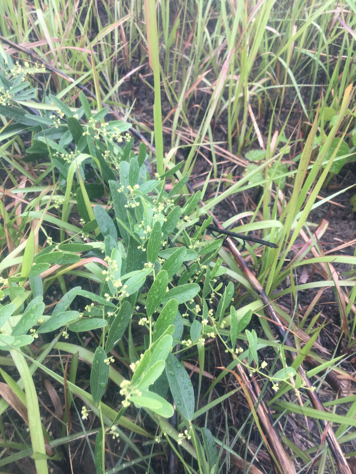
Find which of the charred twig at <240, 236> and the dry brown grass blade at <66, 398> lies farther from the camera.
the charred twig
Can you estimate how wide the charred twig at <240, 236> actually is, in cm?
0.4 centimetres
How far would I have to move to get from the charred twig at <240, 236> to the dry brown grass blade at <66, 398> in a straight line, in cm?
18.7 centimetres
